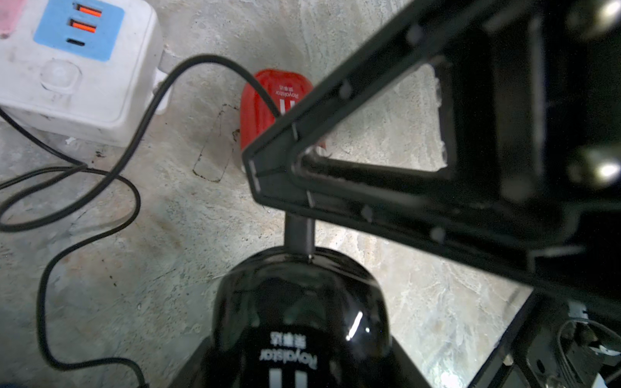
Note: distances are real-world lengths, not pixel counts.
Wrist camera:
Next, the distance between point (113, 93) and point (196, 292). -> about 4 inches
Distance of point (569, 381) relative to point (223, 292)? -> about 12 inches
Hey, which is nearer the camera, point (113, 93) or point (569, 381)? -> point (113, 93)
